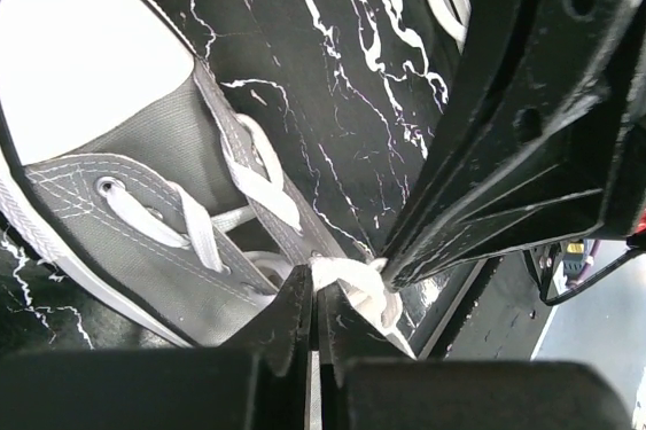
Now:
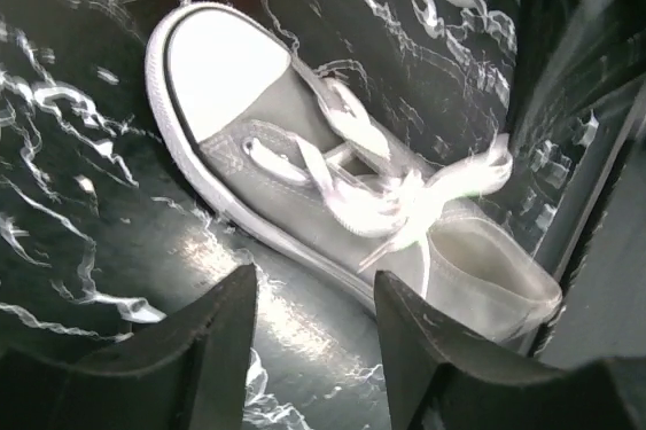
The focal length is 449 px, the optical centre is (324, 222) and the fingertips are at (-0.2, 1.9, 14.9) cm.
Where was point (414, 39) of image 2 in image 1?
[350, 79]
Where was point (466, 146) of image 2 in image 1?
[373, 214]
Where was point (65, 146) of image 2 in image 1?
out of view
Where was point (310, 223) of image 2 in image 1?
[176, 299]
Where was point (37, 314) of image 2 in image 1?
out of view
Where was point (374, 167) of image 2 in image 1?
[278, 240]
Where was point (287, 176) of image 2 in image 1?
[156, 238]
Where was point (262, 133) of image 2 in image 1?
[130, 177]
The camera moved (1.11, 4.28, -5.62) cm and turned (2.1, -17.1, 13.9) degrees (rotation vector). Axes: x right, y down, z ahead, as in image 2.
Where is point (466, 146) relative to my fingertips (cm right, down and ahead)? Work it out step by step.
Match in image 1: (373, 214)
Lens distortion: small
Corrected for the turn = (373, 214) rotated by (-2.1, 17.1, -13.9) degrees = (514, 201)
Shift in y = 201 − 146 = 55 px
Pixels from centre = 201 − 222 = -21 px
Depth = (focal length × move down − pixels from centre × move ahead) ÷ shift = (449 × 4.28 − (-21) × (-5.62)) ÷ 55 = (1921.72 − 118.02) ÷ 55 = 1803.7 ÷ 55 = 32.8 cm
Right of the camera = (x − centre x) × depth ÷ focal length = (466 − 324) × 32.8 ÷ 449 = 10.4 cm
Down from the camera = (y − centre y) × depth ÷ focal length = (146 − 222) × 32.8 ÷ 449 = -5.6 cm
From the fingertips = (right, down, depth) − fingertips = (10.4, -5.6, 32.8) − (-0.2, 1.9, 14.9) = (10.6, -7.5, 17.9) cm
Would the fingertips close on that exact spot? no
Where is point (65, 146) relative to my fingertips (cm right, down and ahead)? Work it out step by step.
Match in image 1: out of view, so can't triangulate
Depth ≈ 22.2 cm
Right of the camera = (x − centre x) × depth ÷ focal length = (65 − 324) × 22.2 ÷ 449 = -12.8 cm
Down from the camera = (y − centre y) × depth ÷ focal length = (146 − 222) × 22.2 ÷ 449 = -3.8 cm
From the fingertips = (right, down, depth) − fingertips = (-12.8, -3.8, 22.2) − (-0.2, 1.9, 14.9) = (-12.6, -5.7, 7.3) cm
Would the fingertips close on that exact spot? no
